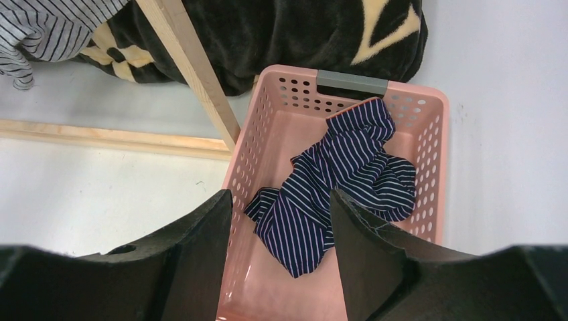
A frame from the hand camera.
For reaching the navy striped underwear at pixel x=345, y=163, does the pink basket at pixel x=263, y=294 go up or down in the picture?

up

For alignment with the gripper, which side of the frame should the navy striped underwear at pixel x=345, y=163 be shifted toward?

left

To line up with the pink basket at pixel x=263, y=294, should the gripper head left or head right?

left

